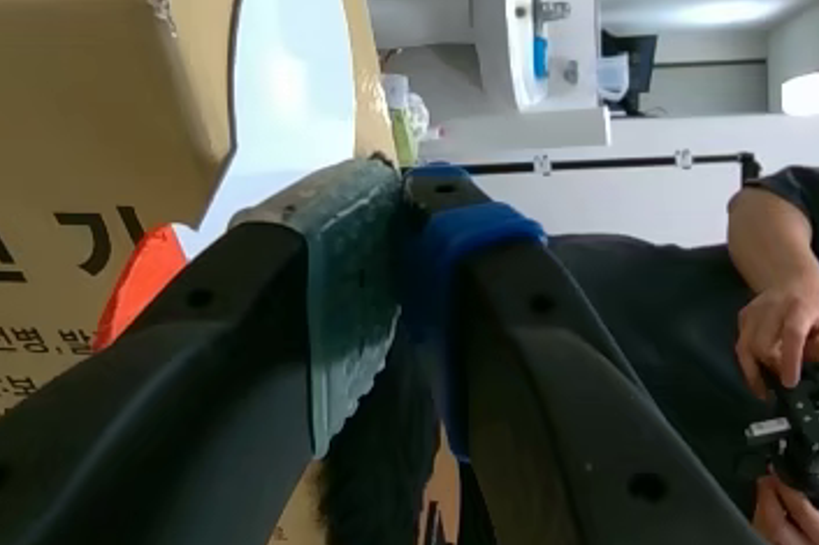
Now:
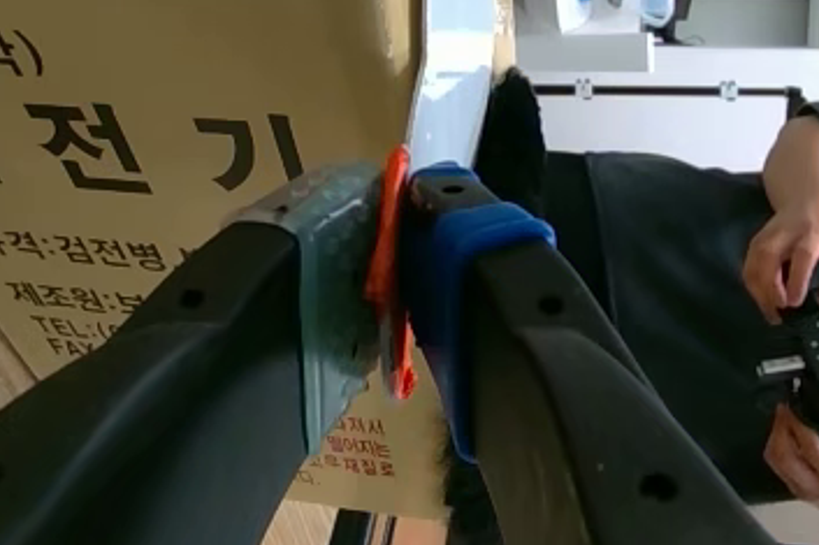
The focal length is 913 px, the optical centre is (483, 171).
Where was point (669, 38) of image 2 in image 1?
[631, 110]
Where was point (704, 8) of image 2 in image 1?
[666, 79]
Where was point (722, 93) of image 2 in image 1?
[678, 162]
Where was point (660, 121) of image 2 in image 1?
[622, 193]
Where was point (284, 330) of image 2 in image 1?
on the gripper
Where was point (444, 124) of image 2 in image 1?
hidden
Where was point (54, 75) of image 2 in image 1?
out of view
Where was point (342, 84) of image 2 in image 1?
[173, 177]
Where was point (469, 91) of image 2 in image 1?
hidden
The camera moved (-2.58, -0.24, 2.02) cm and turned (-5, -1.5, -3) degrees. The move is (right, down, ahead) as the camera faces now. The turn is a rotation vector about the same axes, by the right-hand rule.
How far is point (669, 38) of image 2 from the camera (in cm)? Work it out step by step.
Match in image 1: (631, 110)
Lens distortion: small
Corrected for the turn = (631, 110) rotated by (5, 1.5, 3) degrees = (662, 37)
Shift in x = 662 − 669 = -7 px, too small to triangulate
Estimated depth ≈ 255.9 cm
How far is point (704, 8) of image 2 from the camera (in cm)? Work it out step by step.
Match in image 1: (666, 79)
Lens distortion: small
Corrected for the turn = (666, 79) rotated by (5, 1.5, 3) degrees = (700, 7)
Shift in x = 700 − 704 = -4 px, too small to triangulate
Estimated depth ≈ 261.8 cm
